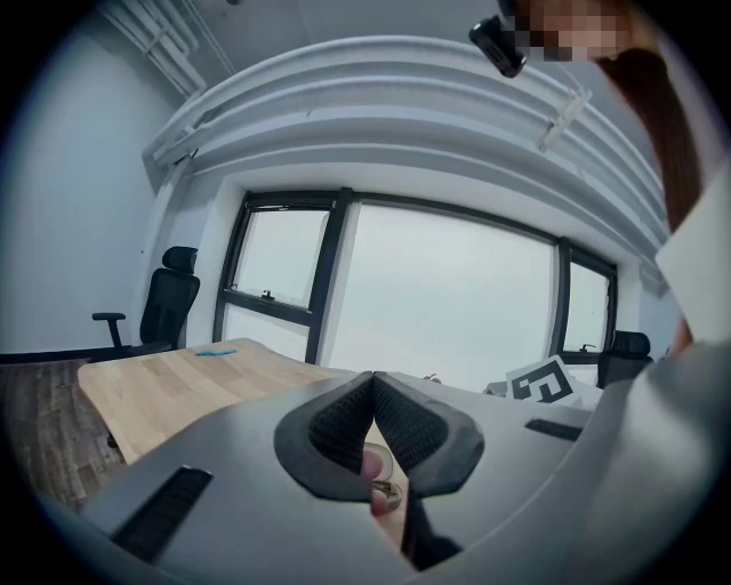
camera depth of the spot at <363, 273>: 1103 millimeters
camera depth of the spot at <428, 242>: 1055 millimeters
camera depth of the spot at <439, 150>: 754 millimeters
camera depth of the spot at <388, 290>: 1074 millimeters
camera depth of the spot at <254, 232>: 1226 millimeters
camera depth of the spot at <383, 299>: 1076 millimeters
